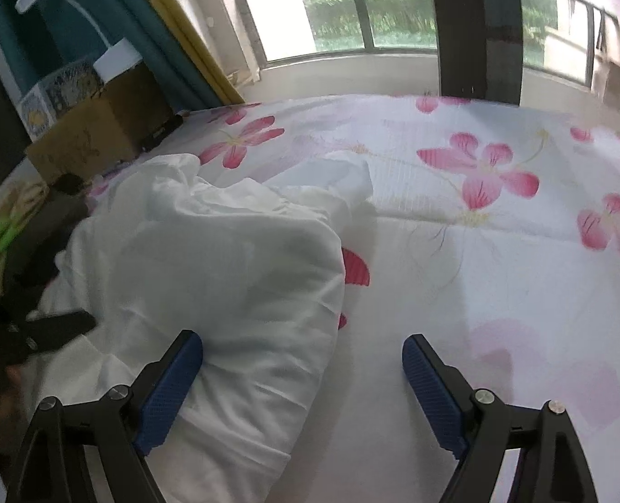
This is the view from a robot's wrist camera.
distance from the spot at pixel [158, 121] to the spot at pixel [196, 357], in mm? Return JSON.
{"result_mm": 459}
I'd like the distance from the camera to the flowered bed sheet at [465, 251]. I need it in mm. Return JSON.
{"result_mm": 142}
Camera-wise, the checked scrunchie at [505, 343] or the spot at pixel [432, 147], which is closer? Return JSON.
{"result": null}
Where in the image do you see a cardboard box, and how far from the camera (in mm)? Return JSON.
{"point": [91, 138], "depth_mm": 306}
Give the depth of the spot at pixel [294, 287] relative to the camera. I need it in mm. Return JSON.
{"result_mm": 110}
